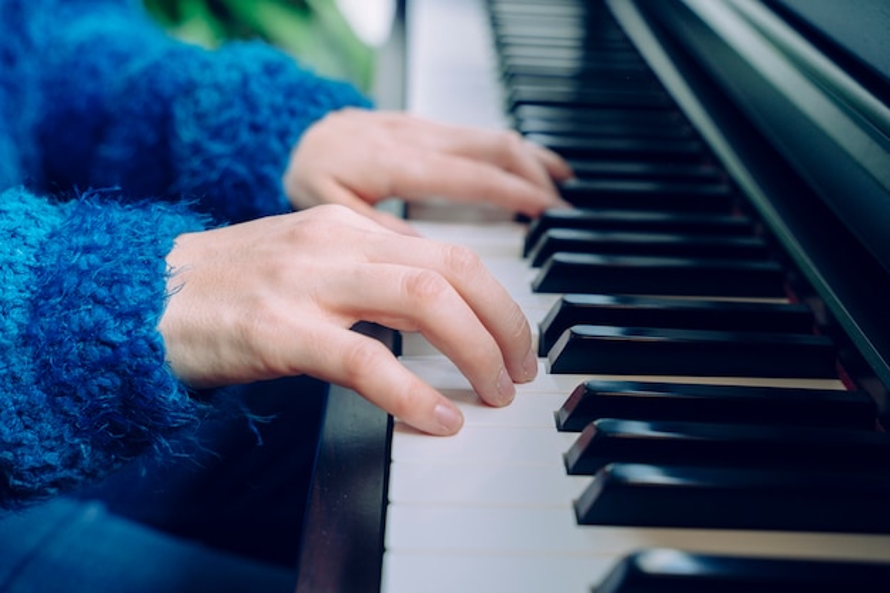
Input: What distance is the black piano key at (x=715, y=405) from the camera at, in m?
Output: 0.360 m.
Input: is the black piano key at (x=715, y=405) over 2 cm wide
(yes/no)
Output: No.
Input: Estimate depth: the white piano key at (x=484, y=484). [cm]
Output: 34.3 cm.
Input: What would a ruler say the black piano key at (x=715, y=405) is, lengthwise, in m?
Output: 0.089 m.
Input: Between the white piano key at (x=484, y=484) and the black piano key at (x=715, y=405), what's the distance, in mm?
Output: 71 mm.
